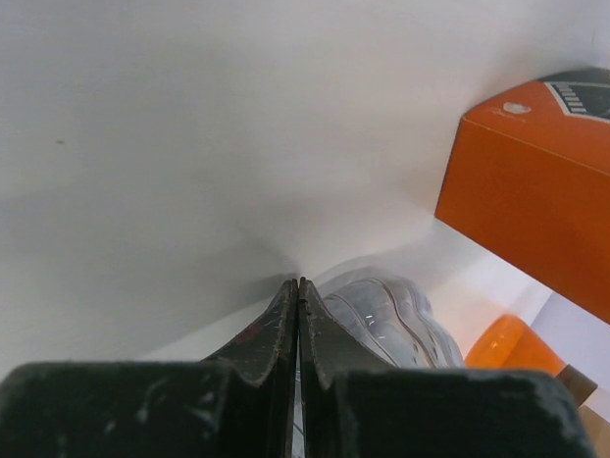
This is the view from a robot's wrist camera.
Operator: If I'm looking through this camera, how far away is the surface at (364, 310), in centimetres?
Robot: It's about 16.3cm away.
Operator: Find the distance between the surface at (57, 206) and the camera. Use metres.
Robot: About 0.085m from the camera.
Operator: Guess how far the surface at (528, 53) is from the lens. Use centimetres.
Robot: It's 17.1cm away.
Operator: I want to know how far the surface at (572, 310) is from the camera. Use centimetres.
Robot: 54.3cm from the camera.
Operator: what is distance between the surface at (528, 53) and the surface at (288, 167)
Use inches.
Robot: I'd say 5.2in.
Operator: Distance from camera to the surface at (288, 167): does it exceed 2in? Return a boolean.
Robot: True
